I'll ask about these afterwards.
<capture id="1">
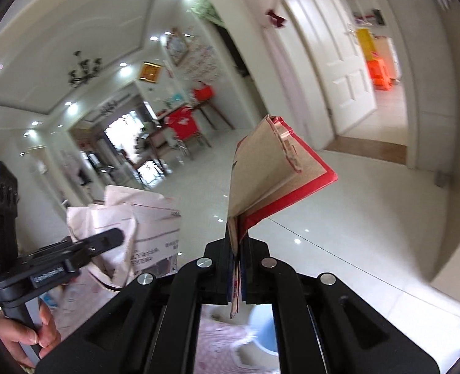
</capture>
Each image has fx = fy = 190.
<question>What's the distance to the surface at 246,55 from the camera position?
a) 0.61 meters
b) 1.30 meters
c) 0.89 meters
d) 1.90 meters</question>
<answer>b)</answer>
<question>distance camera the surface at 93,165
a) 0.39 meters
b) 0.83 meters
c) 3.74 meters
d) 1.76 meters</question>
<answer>c)</answer>
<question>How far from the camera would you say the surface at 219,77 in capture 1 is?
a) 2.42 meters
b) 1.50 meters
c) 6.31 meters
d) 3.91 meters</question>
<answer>a)</answer>
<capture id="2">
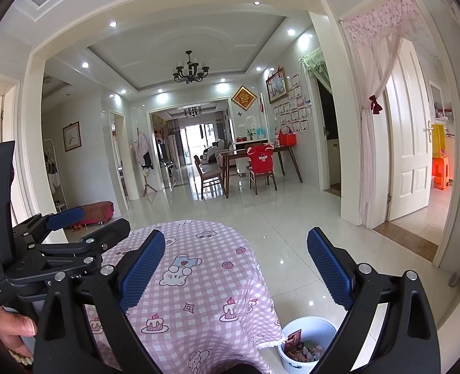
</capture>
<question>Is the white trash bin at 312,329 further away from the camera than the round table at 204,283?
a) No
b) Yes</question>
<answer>b)</answer>
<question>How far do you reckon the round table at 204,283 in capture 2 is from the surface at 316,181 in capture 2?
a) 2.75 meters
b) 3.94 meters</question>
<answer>a)</answer>
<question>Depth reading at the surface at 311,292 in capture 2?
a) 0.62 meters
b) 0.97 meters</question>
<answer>b)</answer>
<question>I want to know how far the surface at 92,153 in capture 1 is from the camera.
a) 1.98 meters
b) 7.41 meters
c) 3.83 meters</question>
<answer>c)</answer>
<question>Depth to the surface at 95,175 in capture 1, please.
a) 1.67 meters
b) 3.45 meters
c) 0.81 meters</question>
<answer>b)</answer>
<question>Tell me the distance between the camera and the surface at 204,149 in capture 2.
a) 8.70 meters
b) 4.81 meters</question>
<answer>b)</answer>
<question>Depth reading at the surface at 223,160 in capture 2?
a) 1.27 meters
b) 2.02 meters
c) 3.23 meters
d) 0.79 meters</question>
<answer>c)</answer>
